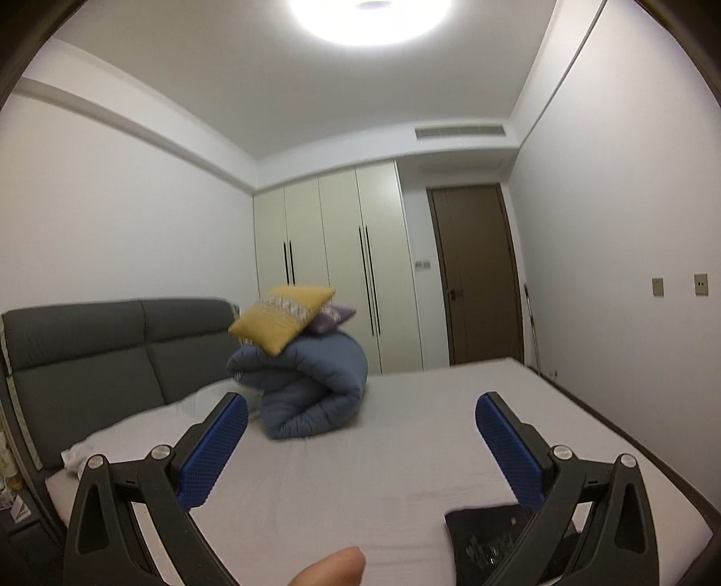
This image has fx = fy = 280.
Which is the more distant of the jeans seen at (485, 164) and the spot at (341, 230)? Jeans not found
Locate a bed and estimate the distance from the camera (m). (383, 460), 0.8 m
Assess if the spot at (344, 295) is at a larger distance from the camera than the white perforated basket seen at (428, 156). Can't see any white perforated basket
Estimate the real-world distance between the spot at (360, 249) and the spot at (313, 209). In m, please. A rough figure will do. 0.6
